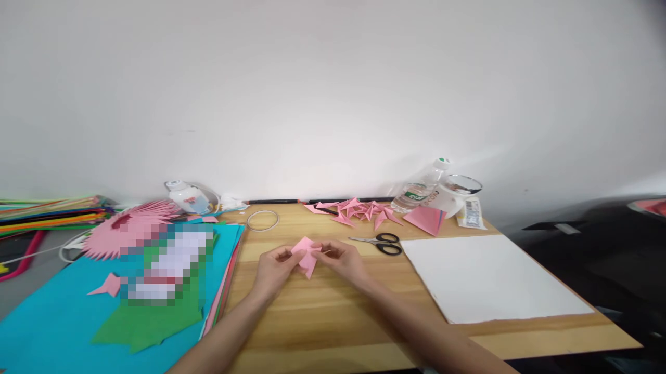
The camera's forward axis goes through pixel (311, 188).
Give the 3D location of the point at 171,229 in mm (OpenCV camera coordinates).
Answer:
(-366, 142, 433)

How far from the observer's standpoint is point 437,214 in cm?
41.1

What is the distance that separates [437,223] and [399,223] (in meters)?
0.087

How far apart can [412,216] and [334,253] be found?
277 mm

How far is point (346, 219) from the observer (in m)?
0.445

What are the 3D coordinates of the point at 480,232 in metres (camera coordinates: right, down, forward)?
(0.436, 0.152, 0.427)

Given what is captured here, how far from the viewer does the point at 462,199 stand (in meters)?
0.400

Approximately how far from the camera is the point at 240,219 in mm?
447

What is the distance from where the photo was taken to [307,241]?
0.327 metres

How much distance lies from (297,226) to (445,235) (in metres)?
0.372

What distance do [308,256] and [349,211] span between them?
21.0cm

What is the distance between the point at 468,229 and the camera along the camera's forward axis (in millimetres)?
432

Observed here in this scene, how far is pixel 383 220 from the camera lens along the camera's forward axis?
17.63 inches

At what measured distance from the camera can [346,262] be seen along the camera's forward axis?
11.03 inches

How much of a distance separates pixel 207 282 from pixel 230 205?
9.10 inches

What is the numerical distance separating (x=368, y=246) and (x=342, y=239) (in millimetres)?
61

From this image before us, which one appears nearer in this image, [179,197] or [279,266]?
[279,266]

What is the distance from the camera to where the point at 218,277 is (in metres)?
0.314

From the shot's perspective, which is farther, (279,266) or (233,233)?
(233,233)

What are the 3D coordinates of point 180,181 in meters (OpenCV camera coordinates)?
(-0.289, -0.020, 0.366)
